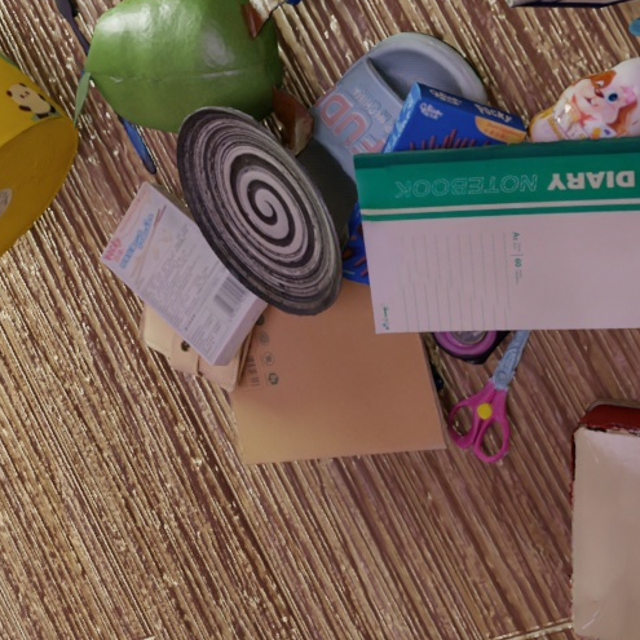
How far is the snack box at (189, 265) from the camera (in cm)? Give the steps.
Edge pixels: (122, 218), (247, 335)
Real size across the view ≈ 14.5 cm
Size in pixels = sqrt((247 - 122)^2 + (335 - 218)^2) = 171 px
Focal length ≈ 1190 px
Distance = focal length * real size / size in pixels = 1190 * 14.5 / 171 = 100.9 cm
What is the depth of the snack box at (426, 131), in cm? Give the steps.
Edge pixels: (343, 276), (518, 115)
Real size across the view ≈ 17.2 cm
Size in pixels = sqrt((518 - 343)^2 + (276 - 115)^2) = 238 px
Distance = focal length * real size / size in pixels = 1190 * 17.2 / 238 = 86.0 cm
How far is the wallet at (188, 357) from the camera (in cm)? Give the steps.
Edge pixels: (141, 325), (248, 346)
Real size across the view ≈ 9.5 cm
Size in pixels = sqrt((248 - 141)^2 + (346 - 325)^2) = 109 px
Distance = focal length * real size / size in pixels = 1190 * 9.5 / 109 = 103.7 cm
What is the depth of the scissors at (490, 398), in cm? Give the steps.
Edge pixels: (516, 330), (491, 463)
Real size across the view ≈ 10.4 cm
Size in pixels = sqrt((516 - 491)^2 + (463 - 330)^2) = 135 px
Distance = focal length * real size / size in pixels = 1190 * 10.4 / 135 = 91.7 cm
